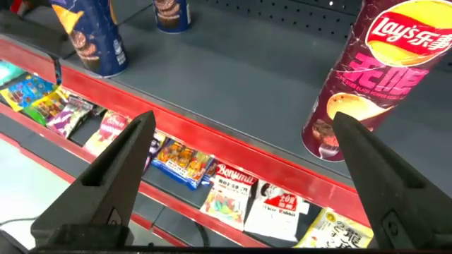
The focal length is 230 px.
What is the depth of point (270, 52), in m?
0.420
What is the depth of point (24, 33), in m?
0.421
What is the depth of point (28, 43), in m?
0.403
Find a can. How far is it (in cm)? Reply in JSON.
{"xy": [87, 17], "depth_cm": 27.4}
